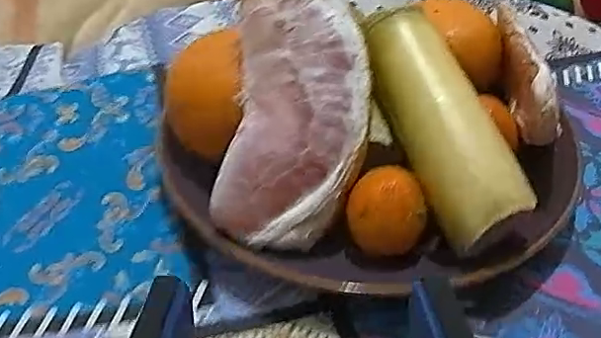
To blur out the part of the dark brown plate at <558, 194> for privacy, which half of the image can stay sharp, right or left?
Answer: left
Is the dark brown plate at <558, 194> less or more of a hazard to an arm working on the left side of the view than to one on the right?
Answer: less
